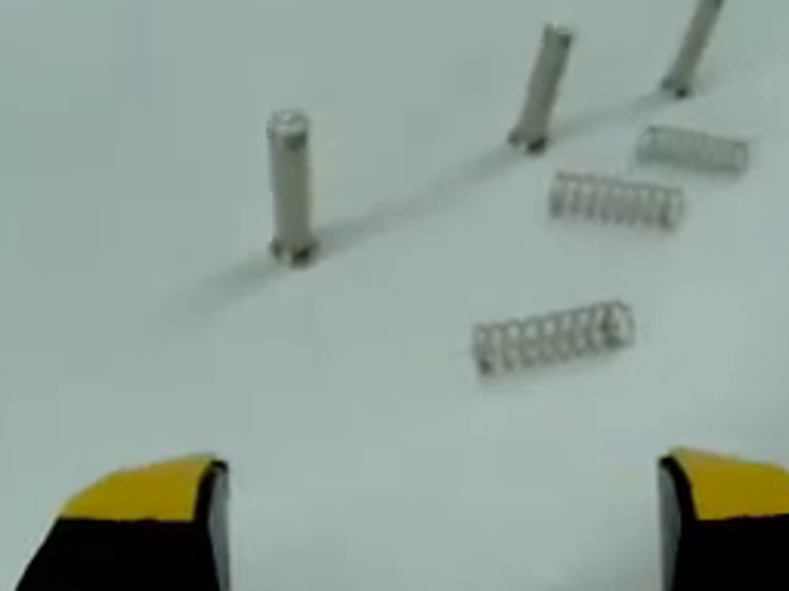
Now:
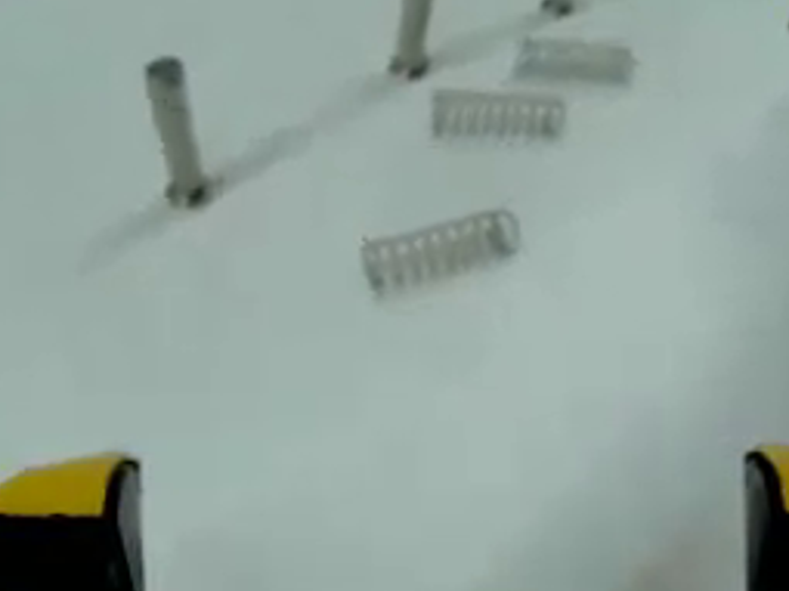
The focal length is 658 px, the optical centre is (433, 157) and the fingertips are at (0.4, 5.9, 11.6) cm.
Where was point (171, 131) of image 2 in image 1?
[286, 185]
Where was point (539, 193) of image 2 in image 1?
[654, 286]
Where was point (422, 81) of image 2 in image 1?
[541, 158]
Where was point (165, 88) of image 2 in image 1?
[288, 143]
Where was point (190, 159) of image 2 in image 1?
[300, 216]
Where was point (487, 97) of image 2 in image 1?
[607, 180]
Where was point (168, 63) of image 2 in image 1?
[293, 119]
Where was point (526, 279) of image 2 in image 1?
[636, 374]
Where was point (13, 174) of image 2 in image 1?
[109, 206]
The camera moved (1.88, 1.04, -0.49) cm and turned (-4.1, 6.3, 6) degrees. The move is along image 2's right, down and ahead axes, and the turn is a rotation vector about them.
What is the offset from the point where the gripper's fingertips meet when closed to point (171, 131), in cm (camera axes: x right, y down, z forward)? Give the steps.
Match in image 1: (286, 185)
Lens distortion: too large to triangulate
Depth ≈ 19.5 cm
Right of the camera ≈ -8.2 cm
Down from the camera ≈ -0.8 cm
From the fingertips = (right, down, depth) - fingertips = (-8.2, -0.8, 19.5) - (0.4, 5.9, 11.6) = (-8.6, -6.7, 7.9) cm
Would the fingertips close on that exact spot? no
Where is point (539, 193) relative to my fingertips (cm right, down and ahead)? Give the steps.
Match in image 1: (654, 286)
Lens distortion: too large to triangulate
Depth ≈ 24.8 cm
Right of the camera = (x - centre x) · depth / focal length = (539 - 433) · 24.8 / 658 = 4.0 cm
Down from the camera = (y - centre y) · depth / focal length = (193 - 157) · 24.8 / 658 = 1.4 cm
From the fingertips = (right, down, depth) - fingertips = (4.0, 1.4, 24.8) - (0.4, 5.9, 11.6) = (3.6, -4.5, 13.2) cm
Would the fingertips close on that exact spot? no
